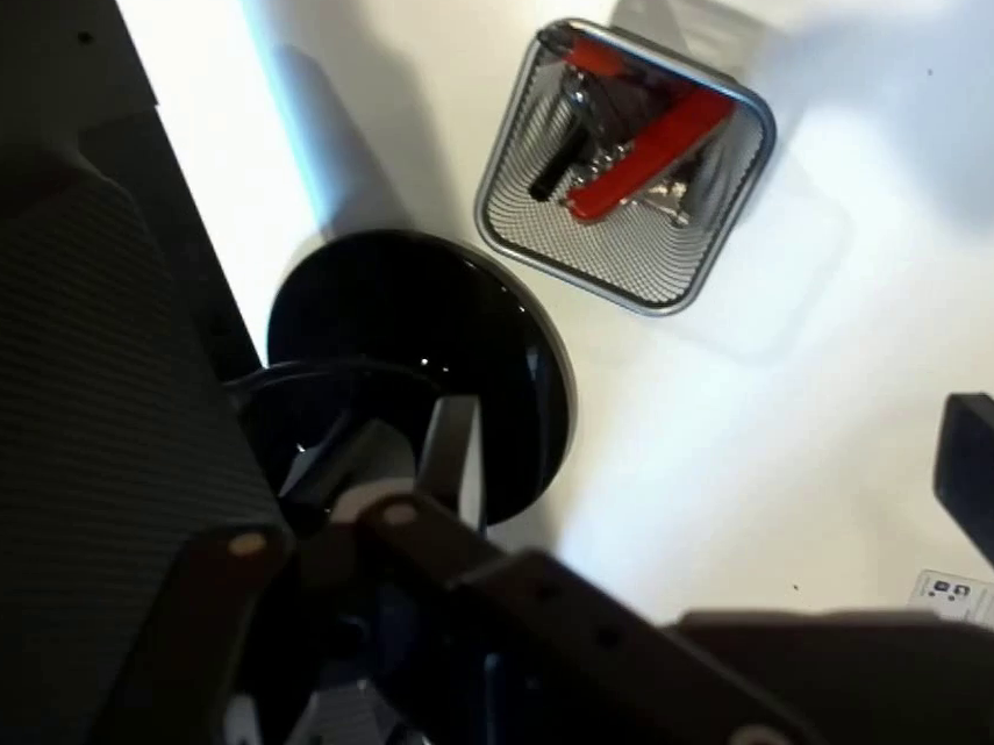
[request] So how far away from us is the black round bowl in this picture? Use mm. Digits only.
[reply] 485
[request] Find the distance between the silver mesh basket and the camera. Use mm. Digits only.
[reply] 394
